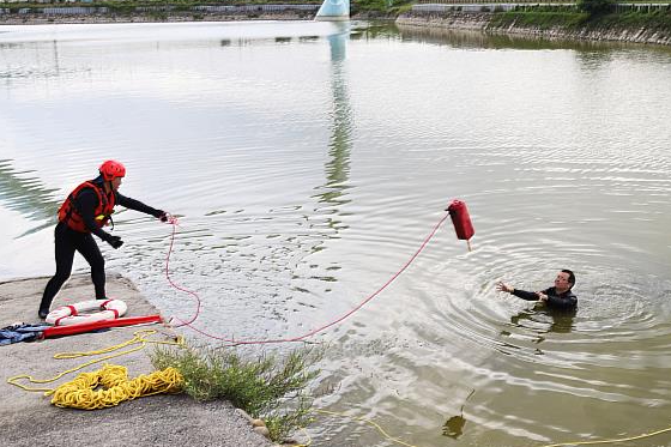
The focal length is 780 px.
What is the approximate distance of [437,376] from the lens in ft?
25.8

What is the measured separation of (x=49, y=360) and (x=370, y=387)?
121 inches

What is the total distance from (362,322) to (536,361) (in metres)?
2.11

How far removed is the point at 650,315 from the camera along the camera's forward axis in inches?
356

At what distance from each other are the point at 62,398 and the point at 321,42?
61.0 metres

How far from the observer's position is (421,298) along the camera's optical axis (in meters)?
9.82

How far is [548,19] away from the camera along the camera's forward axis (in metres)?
67.1

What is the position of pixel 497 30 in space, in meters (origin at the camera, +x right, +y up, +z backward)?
(15.76, 18.72, -74.60)

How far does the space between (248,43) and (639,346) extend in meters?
59.1

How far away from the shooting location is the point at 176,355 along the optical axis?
6.90 metres

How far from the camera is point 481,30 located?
77933mm

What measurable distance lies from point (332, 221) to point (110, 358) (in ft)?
20.9

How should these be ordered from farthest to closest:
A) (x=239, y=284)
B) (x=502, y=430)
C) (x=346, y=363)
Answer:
1. (x=239, y=284)
2. (x=346, y=363)
3. (x=502, y=430)

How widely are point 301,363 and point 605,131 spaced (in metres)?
15.0

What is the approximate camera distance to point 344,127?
22405 mm

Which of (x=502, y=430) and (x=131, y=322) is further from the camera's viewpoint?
(x=131, y=322)

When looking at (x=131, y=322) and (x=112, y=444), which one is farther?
(x=131, y=322)

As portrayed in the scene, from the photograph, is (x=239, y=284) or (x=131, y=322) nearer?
(x=131, y=322)

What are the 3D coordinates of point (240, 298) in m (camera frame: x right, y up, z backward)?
(-1.22, -0.97, -10.04)

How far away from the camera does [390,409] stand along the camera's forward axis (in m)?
7.30

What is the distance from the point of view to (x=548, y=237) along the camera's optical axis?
11.9 meters

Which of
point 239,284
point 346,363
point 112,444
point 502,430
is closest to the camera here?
point 112,444

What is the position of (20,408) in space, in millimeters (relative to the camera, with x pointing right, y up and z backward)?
(-2530, -1484, -6379)
